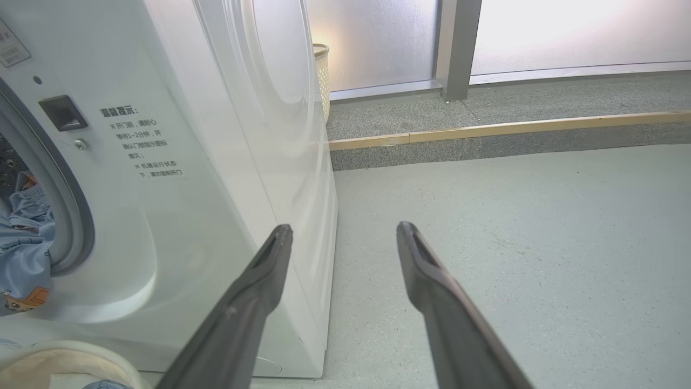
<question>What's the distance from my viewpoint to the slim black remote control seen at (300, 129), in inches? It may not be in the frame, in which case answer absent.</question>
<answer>absent</answer>
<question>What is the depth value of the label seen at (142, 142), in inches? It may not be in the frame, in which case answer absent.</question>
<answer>6.3 in.</answer>
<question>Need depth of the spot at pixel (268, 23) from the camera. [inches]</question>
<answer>11.1 in.</answer>
